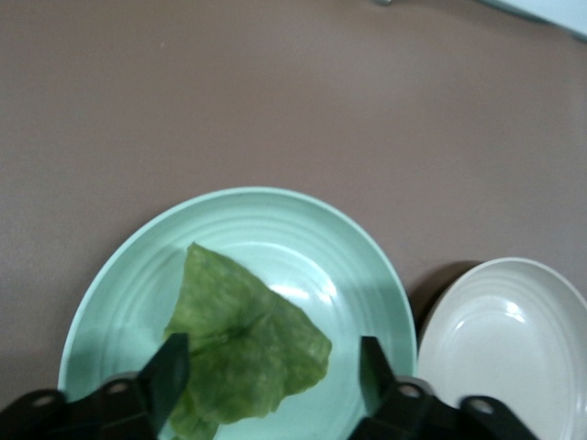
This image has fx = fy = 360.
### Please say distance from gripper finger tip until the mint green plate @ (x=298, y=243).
0.082 metres in a straight line.

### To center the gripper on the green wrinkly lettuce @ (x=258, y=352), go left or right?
Should be left.

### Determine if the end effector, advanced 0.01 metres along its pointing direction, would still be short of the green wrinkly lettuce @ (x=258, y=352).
yes

